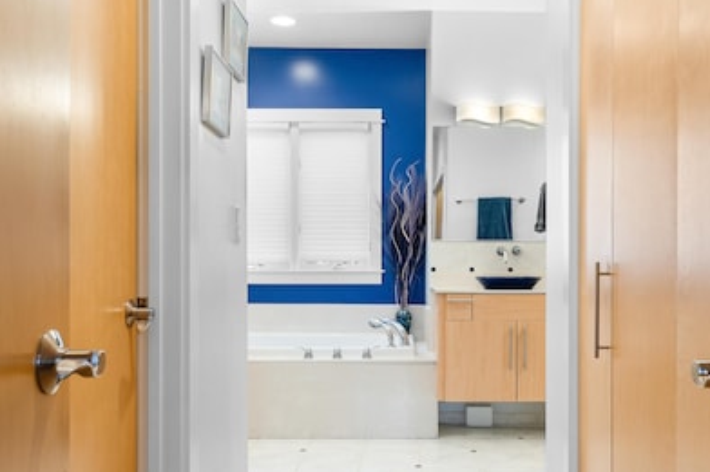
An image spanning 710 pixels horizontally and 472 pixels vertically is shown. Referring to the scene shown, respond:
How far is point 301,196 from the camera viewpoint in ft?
18.2

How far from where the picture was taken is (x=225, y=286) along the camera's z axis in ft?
7.30

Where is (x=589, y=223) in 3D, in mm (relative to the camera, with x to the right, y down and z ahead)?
(715, -38, 2037)

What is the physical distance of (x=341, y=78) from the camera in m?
5.55

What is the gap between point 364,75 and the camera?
18.2 feet

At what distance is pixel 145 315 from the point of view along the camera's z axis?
5.55 feet

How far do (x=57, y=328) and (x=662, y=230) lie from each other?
3.96ft

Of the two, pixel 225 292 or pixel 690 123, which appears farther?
pixel 225 292

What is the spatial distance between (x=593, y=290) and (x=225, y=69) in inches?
51.4

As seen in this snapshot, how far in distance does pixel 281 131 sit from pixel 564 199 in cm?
364

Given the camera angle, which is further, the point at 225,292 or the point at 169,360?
the point at 225,292

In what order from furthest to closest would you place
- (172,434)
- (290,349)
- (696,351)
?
1. (290,349)
2. (172,434)
3. (696,351)

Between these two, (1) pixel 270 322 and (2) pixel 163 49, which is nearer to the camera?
(2) pixel 163 49

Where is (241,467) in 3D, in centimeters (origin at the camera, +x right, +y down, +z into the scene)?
(-40, 83, 242)

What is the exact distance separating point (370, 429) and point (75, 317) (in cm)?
313

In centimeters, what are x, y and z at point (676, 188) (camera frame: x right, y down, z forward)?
(67, -10, 138)

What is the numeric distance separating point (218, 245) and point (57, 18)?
1087 mm

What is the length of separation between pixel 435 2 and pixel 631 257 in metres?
3.44

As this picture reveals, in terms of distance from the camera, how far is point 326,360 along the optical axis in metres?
4.29

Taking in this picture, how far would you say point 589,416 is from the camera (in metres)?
1.98

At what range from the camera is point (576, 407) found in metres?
2.08

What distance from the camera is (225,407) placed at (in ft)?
7.24

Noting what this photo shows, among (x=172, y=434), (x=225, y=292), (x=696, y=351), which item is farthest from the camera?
(x=225, y=292)
